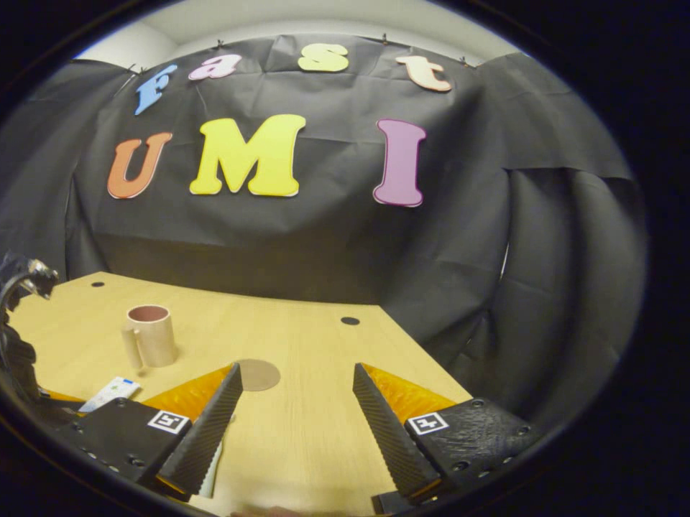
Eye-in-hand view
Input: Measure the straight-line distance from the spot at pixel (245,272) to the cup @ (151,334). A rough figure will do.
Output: 446 millimeters
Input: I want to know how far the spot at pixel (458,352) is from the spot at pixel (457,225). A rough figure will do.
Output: 504 millimeters
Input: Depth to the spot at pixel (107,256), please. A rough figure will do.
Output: 568 millimeters
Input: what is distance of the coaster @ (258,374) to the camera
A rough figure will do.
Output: 307 millimeters
